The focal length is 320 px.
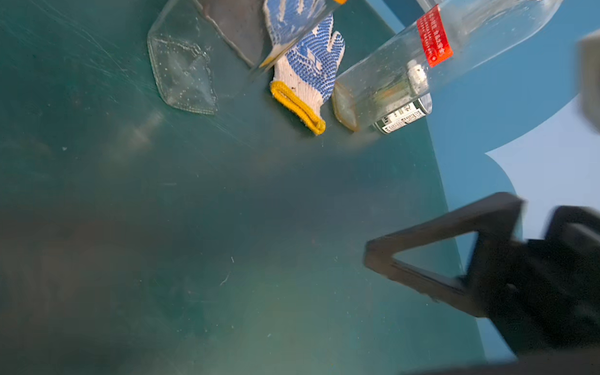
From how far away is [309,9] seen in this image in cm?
17.2

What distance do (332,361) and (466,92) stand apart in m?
0.622

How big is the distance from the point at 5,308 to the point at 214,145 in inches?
6.02

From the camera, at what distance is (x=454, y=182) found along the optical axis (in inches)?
27.49

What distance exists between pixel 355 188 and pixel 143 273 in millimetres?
268

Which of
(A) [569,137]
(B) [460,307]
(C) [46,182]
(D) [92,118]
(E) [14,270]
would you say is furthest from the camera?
(A) [569,137]

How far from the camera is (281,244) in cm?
25.9

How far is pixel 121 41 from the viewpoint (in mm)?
201

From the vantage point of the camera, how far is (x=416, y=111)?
18.60 inches

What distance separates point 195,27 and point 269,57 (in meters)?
0.043

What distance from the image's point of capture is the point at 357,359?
29.3 centimetres

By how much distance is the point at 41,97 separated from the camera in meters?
0.154

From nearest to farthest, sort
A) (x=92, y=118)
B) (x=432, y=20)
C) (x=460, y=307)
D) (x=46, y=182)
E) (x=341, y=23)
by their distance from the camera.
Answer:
(x=46, y=182) → (x=92, y=118) → (x=460, y=307) → (x=432, y=20) → (x=341, y=23)

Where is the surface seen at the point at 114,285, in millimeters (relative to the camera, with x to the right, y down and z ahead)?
(-95, 47, 151)

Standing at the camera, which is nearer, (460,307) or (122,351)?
(122,351)

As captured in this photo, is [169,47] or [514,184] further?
[514,184]

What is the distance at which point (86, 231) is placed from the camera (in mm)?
149

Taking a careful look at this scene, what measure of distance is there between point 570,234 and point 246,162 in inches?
7.64

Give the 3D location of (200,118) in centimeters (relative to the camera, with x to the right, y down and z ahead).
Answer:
(-7.3, -4.5, 23.3)

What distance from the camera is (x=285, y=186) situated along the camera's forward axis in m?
0.286

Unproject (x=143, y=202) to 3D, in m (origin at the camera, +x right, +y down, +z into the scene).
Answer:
(-0.091, 0.009, 0.178)

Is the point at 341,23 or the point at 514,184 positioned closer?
the point at 341,23

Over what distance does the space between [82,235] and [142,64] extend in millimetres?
114
